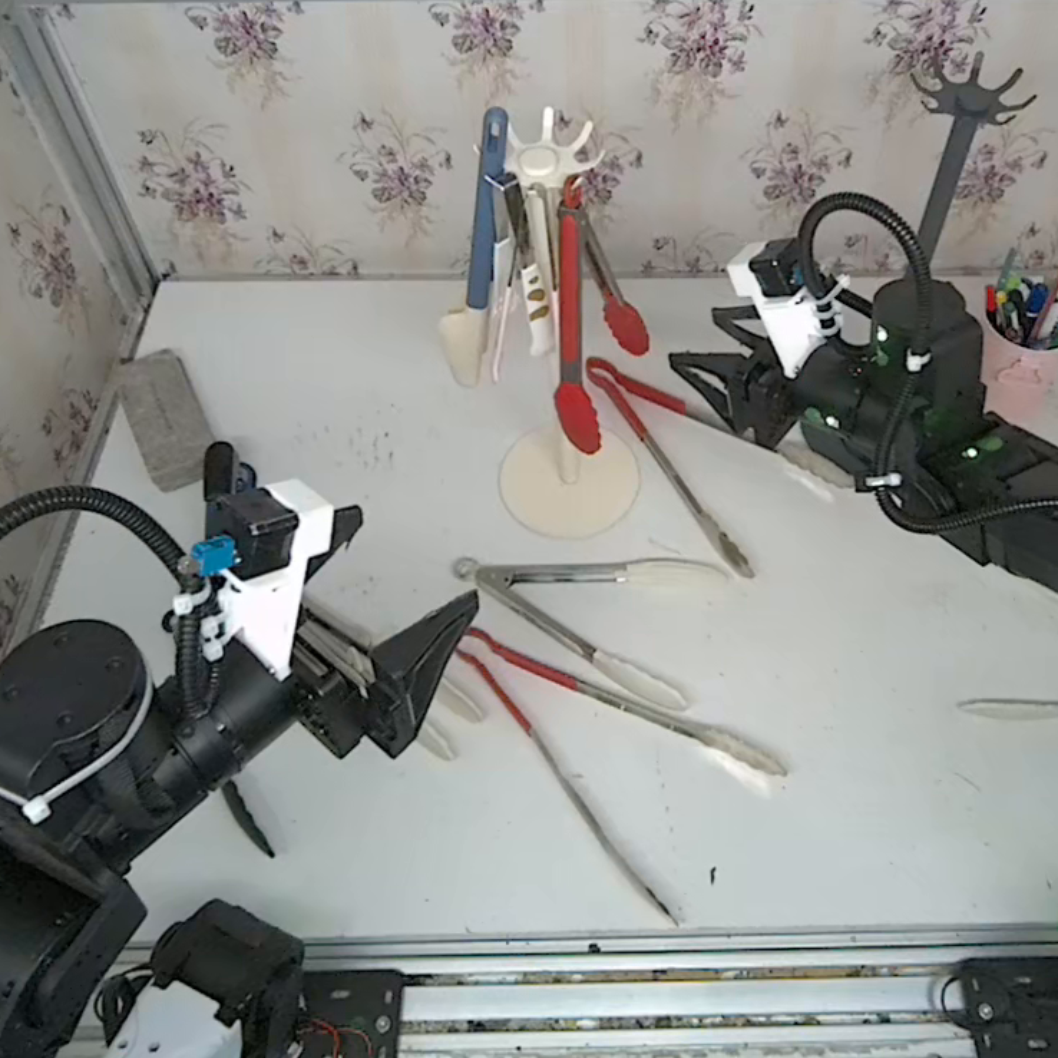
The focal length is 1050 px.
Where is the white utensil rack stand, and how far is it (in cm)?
(589, 493), 104.3 cm
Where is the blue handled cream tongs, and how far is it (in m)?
(462, 333), 0.867 m
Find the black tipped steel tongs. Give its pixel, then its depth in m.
(235, 797), 0.826 m
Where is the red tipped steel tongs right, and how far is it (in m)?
(578, 244), 0.764 m
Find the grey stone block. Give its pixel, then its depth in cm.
(172, 432), 105.1 cm
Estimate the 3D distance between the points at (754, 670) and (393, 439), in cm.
43.5
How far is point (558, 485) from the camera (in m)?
1.048
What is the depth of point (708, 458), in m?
1.071
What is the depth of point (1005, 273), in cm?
105.5
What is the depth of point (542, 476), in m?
1.051
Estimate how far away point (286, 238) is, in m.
1.228
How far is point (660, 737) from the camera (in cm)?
88.9
